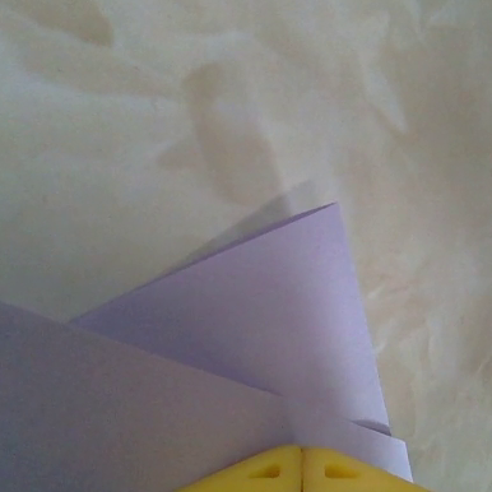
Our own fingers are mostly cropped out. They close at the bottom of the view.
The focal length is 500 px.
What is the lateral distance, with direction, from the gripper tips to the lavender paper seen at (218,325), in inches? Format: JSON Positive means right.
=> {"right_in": -0.5}
